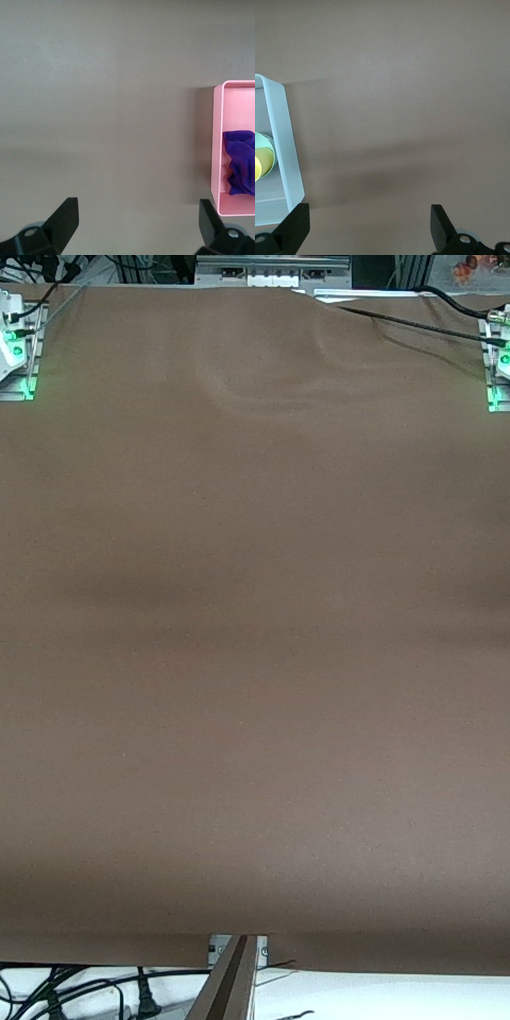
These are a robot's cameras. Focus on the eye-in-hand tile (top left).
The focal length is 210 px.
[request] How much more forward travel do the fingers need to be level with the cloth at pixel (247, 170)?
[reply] About 13.3 in.
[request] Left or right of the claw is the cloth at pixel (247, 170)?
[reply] Pretty sure it's right.
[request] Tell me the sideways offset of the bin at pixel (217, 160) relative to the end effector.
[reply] Something like 6.6 in to the right.
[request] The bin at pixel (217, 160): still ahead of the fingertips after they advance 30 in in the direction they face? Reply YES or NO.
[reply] NO.
